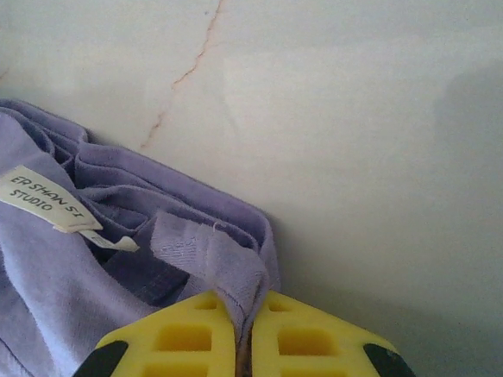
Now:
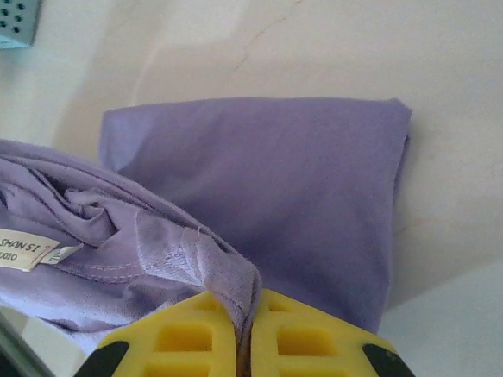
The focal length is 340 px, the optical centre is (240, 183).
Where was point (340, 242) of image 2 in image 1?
out of view
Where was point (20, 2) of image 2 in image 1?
out of view
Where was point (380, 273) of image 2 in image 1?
out of view
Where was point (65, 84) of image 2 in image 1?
out of view
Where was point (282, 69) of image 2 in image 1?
hidden
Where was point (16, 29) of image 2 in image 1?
out of view
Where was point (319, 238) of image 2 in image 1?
out of view
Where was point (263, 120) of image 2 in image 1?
hidden
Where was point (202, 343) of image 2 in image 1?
on the gripper
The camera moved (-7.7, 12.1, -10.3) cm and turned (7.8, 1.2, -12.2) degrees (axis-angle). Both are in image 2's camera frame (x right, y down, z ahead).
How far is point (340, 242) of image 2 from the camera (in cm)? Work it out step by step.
Same point in image 1: out of view, so can't triangulate
Estimated depth ≈ 18.4 cm
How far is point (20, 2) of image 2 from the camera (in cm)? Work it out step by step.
Same point in image 1: out of view, so can't triangulate
Estimated depth ≈ 43.3 cm
